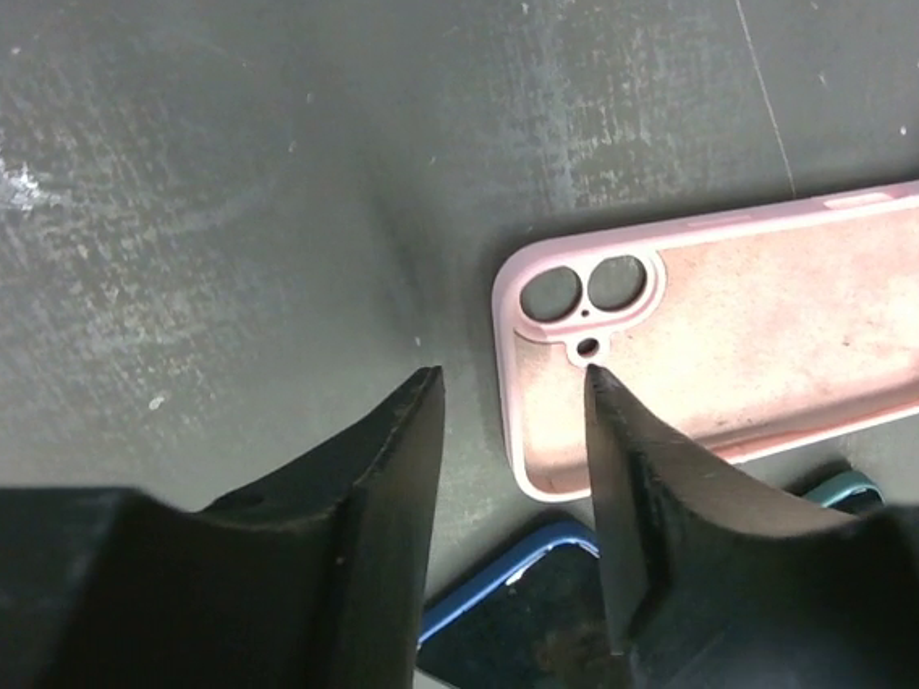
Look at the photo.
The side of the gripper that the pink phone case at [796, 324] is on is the right.
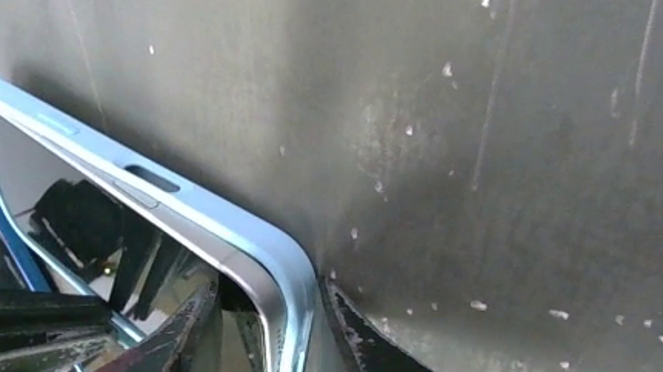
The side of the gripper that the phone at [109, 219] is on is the left.
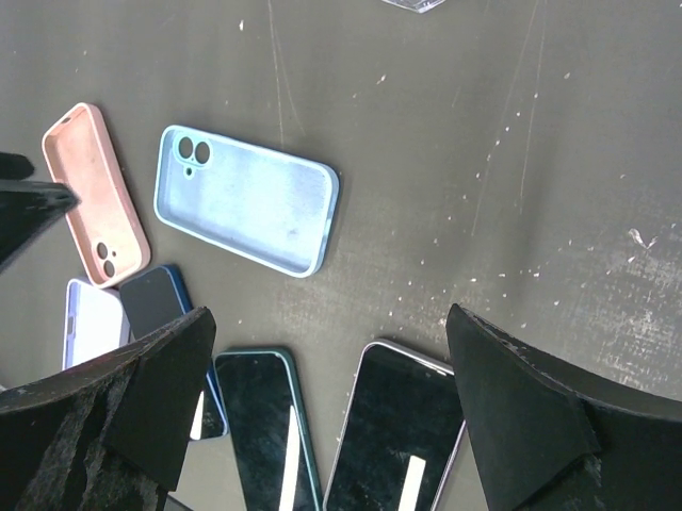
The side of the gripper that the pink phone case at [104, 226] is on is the left.
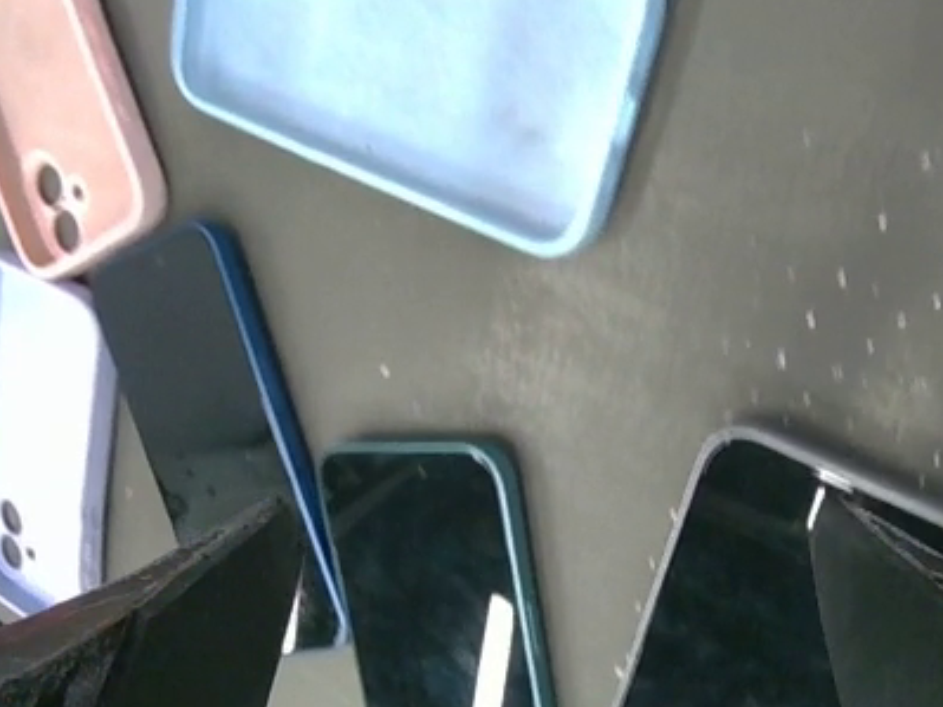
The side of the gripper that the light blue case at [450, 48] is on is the left.
